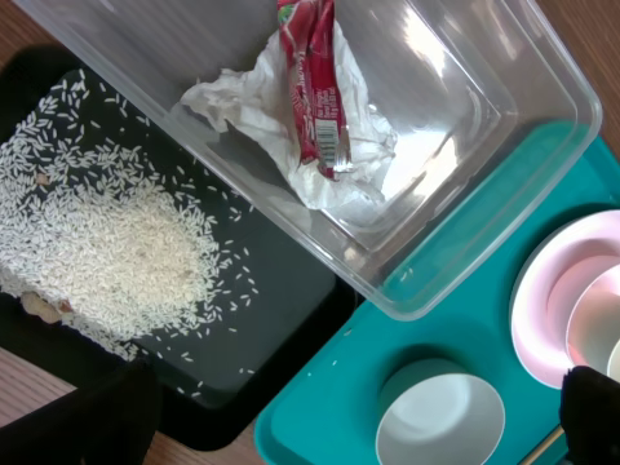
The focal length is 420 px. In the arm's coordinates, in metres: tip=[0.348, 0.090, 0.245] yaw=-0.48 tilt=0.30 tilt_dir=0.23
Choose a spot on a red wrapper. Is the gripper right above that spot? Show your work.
Red wrapper: at (311, 34)
Spot straight below the gripper: (299, 221)
Gap right in the picture ≈ 0.015 m
Gap up in the picture ≈ 0.112 m
Picture right, in the arm's axes = (cos(yaw), sin(yaw)) = (cos(-0.48), sin(-0.48)) = (0.887, -0.462)
Picture up, in the arm's axes = (-sin(yaw), cos(yaw)) = (0.462, 0.887)
Move = gap right × picture right + gap up × picture up = 0.015 × (0.887, -0.462) + 0.112 × (0.462, 0.887) = (0.065, 0.092) m
Target = tip + move = (0.348, 0.090) + (0.065, 0.092) = (0.413, 0.182) m
Length of the move = √(0.065² + 0.092²) = 0.113 m
Lined up (within 0.02 m)? 0.113 ≥ 0.02, so no
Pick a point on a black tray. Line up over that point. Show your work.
Black tray: at (286, 331)
Spot straight below the gripper: (299, 221)
Gap right in the picture ≈ -0.007 m
Gap up in the picture ≈ -0.119 m
Picture right, in the arm's axes = (cos(yaw), sin(yaw)) = (cos(-0.48), sin(-0.48)) = (0.887, -0.462)
Picture up, in the arm's axes = (-sin(yaw), cos(yaw)) = (0.462, 0.887)
Move = gap right × picture right + gap up × picture up = -0.007 × (0.887, -0.462) + (-0.119) × (0.462, 0.887) = (-0.061, -0.102) m
Target = tip + move = (0.348, 0.090) + (-0.061, -0.102) = (0.287, -0.012) m
Length of the move = √((-0.061)² + (-0.102)²) = 0.119 m
Lined up already (within 0.02 m)? 0.119 ≥ 0.02, so no
